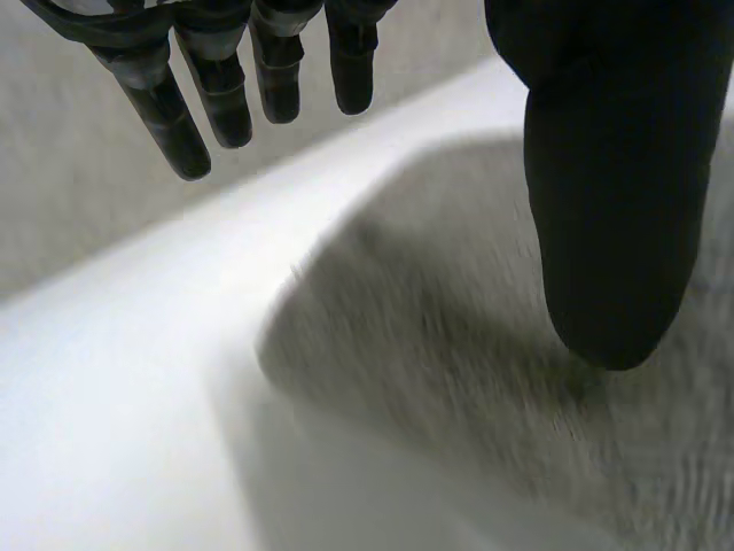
Guess how far the point at (39,223) is from the lens. (Unit: centimetres) Roughly is fine. Answer in JSON. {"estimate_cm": 58}
Who's farther from the camera here, the point at (40,349) or the point at (257,203)? Answer in JSON. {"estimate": "point at (257,203)"}
quick q: the point at (234,271) under 100 centimetres from the cam? Answer in JSON. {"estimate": true}
